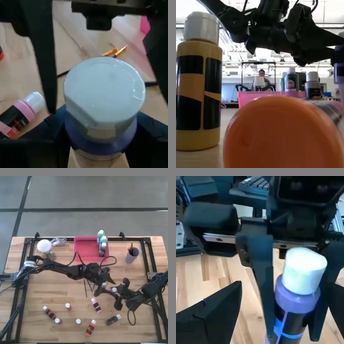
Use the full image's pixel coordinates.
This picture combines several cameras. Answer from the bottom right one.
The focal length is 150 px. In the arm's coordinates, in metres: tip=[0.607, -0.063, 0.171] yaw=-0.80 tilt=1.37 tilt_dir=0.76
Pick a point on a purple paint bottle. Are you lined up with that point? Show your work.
Purple paint bottle: pixel (293, 298)
Where the gripper would land if lowered straight down: (284, 287)
Offset right in the image ~ 0.004 m
Offset up in the image ~ -0.011 m
Image right, in the arm's axes = (cos(yaw), sin(yaw)) = (cos(-0.80), sin(-0.80)) = (0.697, -0.717)
Image up, in the arm's axes = (-sin(yaw), cos(yaw)) = (0.717, 0.697)
Move = offset right * image right + offset up * image up = 0.004 * (0.697, -0.717) + (-0.011) * (0.717, 0.697) = (-0.005, -0.011) m
Goal = tip + move = (0.607, -0.063) + (-0.005, -0.011) = (0.602, -0.074) m
Distance to move = sqrt((-0.005)**2 + (-0.011)**2) = 0.012 m
Lined up (within 0.02 m)? 0.012 < 0.02, so yes
